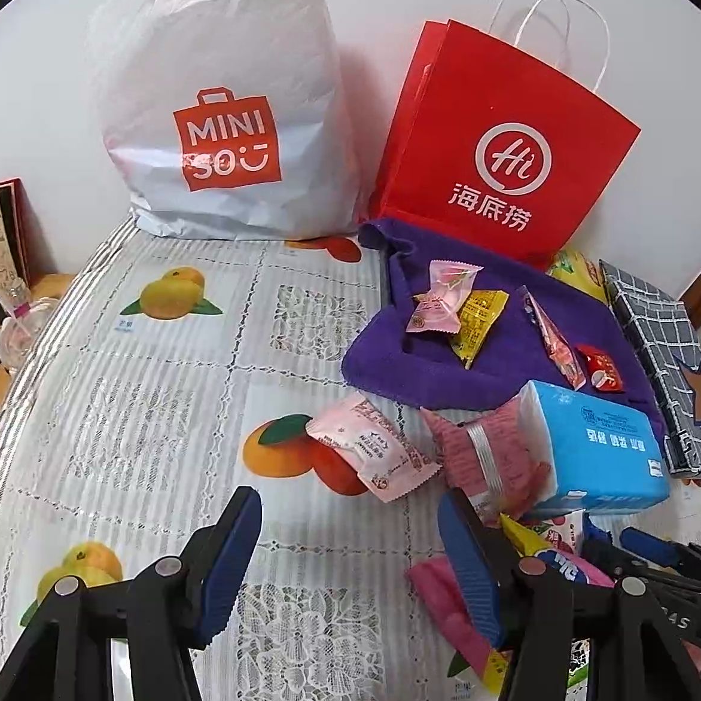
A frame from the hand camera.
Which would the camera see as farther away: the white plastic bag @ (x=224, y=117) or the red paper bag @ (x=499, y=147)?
Farther: the red paper bag
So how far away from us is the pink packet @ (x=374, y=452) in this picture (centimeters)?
Somewhere near 22 cm.
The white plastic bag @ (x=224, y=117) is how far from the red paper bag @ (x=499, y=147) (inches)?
Somewhere around 10 in.
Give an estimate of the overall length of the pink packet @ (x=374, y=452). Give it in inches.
I'd say 3 in.
